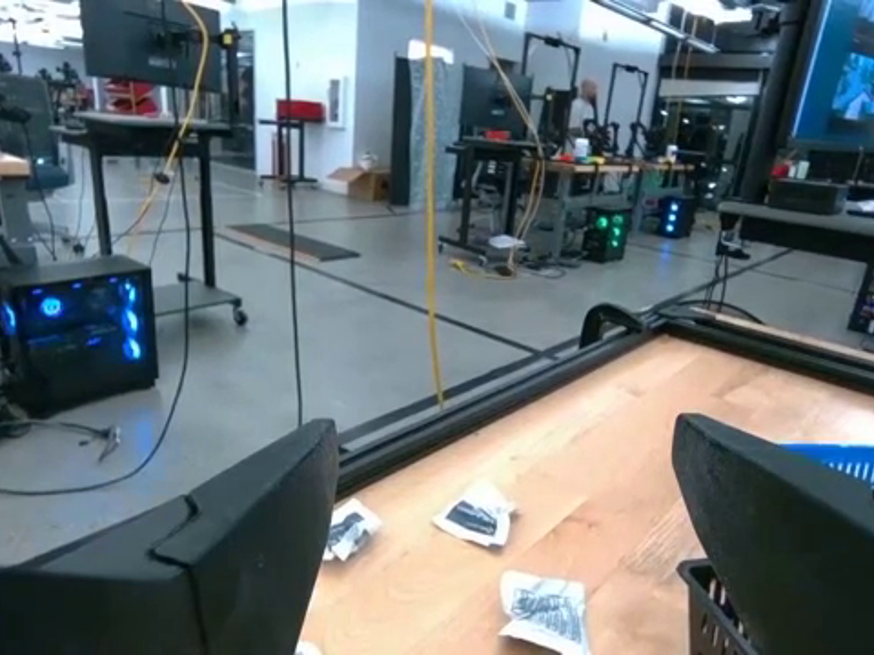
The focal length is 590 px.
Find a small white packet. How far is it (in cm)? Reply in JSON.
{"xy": [541, 601], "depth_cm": 31.0}
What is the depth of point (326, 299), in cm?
285.8
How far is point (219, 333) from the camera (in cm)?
238.6
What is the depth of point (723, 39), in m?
4.340
